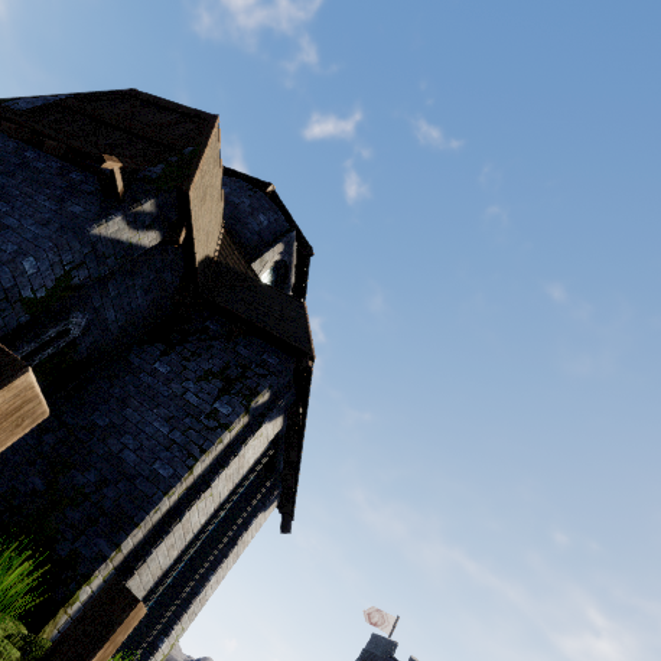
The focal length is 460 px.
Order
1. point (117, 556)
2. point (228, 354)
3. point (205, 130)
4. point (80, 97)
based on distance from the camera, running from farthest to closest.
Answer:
point (80, 97)
point (205, 130)
point (228, 354)
point (117, 556)

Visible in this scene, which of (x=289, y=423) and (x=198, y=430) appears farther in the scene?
(x=289, y=423)

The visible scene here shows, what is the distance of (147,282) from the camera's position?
353 inches

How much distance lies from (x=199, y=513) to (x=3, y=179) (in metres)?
7.06

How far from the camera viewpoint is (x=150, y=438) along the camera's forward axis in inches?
311

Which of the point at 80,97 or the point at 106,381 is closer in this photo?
the point at 106,381

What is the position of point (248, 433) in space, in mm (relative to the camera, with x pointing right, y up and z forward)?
(-1629, -1943, 8881)

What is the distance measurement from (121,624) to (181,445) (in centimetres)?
418

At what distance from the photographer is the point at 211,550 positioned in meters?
10.3

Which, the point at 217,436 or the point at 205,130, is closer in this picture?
the point at 217,436

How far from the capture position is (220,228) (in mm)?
12323

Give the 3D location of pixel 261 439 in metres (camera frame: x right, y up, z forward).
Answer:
(-1.46, -2.16, 9.40)

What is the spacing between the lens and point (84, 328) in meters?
8.04

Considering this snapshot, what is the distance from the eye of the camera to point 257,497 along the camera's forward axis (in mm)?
11347

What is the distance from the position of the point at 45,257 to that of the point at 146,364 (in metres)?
3.13

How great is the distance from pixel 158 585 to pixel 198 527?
128 centimetres

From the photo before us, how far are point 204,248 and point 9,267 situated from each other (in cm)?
451

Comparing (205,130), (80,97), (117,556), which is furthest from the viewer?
(80,97)

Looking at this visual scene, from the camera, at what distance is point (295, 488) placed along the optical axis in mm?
12610

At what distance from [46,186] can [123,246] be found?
1.88m

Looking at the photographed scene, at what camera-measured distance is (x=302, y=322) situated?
11.0m

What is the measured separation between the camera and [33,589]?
20.1 ft

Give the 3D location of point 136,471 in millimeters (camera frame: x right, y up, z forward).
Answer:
(-3228, -2284, 7453)
